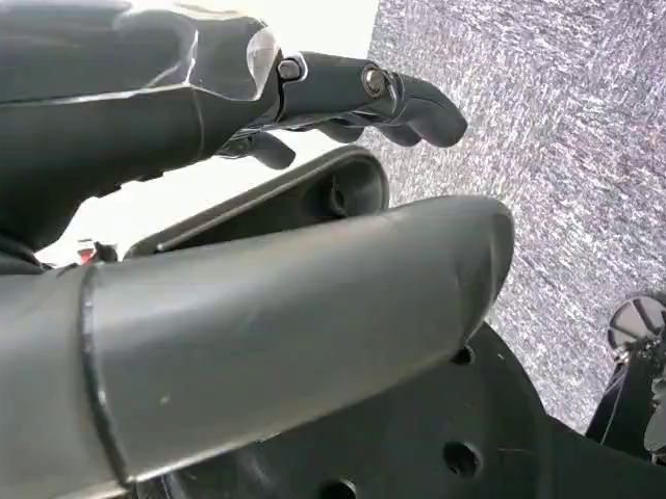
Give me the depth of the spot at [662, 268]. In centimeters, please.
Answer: ~51.7 cm.
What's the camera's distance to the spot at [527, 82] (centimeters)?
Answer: ~65.3 cm.
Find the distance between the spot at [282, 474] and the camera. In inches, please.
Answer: ~3.6 in.
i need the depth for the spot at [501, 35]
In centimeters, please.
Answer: ~68.2 cm.
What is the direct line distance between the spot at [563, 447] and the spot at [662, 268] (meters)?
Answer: ~0.479 m.
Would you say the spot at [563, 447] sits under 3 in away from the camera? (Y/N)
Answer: N.
